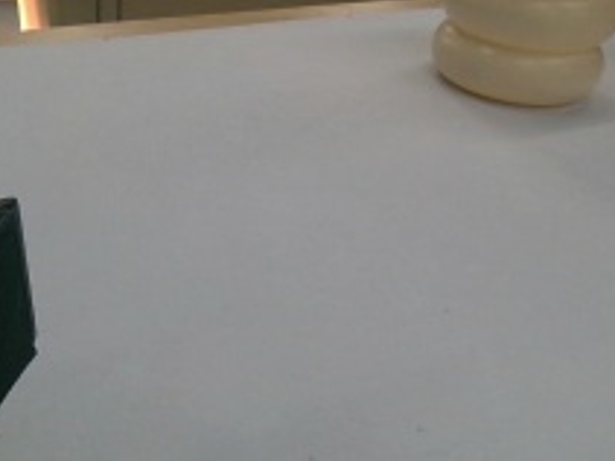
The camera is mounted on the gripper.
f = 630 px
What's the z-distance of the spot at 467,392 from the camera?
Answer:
19.2 cm.
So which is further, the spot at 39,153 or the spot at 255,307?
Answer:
The spot at 39,153.
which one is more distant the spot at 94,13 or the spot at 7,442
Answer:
The spot at 94,13.
